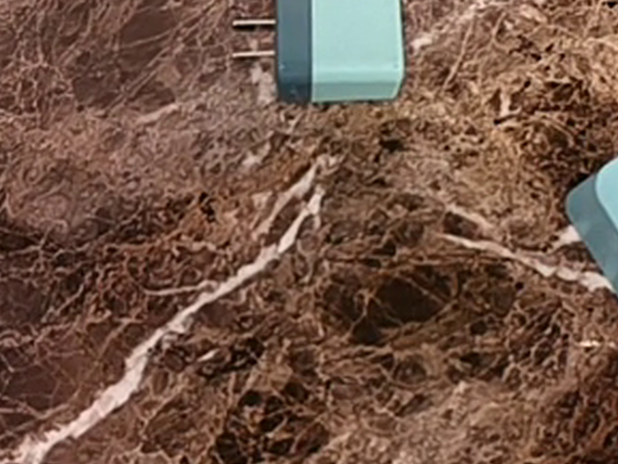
<question>Depth to the spot at pixel (309, 236), please. In inches, please. No need to be exact. Number only.</question>
<answer>10</answer>
<question>What's the distance from my viewpoint to the spot at pixel (435, 118) (inches)? No need to be exact. Number only.</question>
<answer>11</answer>
<question>How far away from the viewer does the spot at pixel (281, 135) sit (inches)? No need to be exact. Number only.</question>
<answer>11</answer>
<question>Calculate the distance from the spot at pixel (281, 135) to the spot at pixel (20, 445). In inches, please. No need to be exact. Number only.</question>
<answer>6</answer>
<question>Quick one: depth of the spot at pixel (20, 445) (inches)? No need to be exact. Number only.</question>
<answer>10</answer>
<question>Estimate the camera's range to the spot at pixel (294, 67). In inches, please. No need to be exact. Number only.</question>
<answer>10</answer>
<question>Please determine how far apart the spot at pixel (435, 118) and the spot at pixel (294, 67) are. In inches, please. No need to be exact. Number only.</question>
<answer>2</answer>
